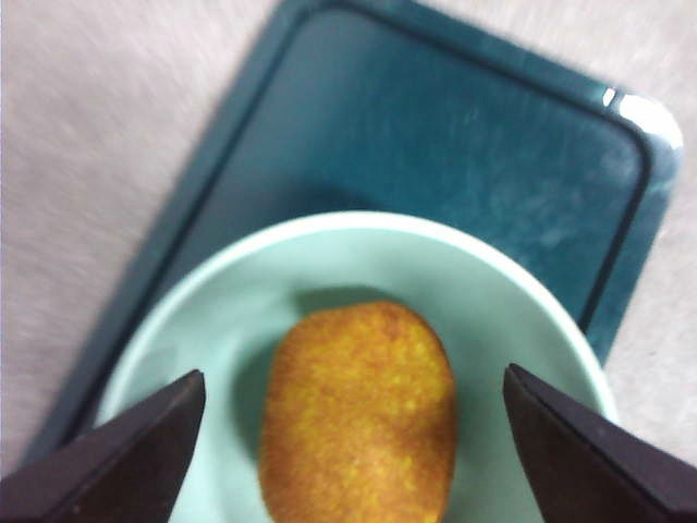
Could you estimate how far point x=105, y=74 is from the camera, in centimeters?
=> 19.5
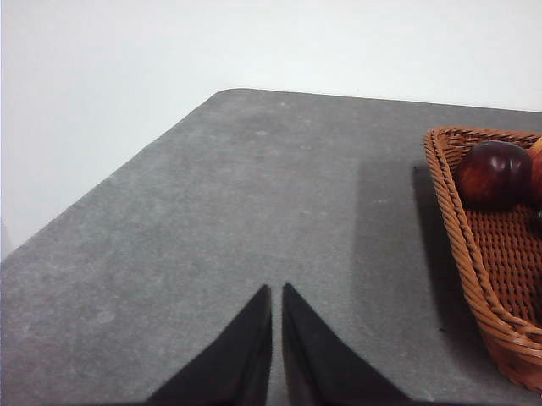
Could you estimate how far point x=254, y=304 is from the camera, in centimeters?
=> 10.7
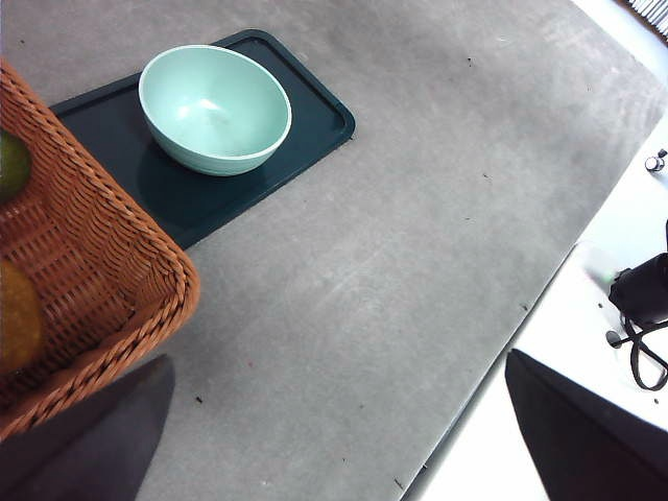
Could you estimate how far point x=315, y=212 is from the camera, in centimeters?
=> 44.2
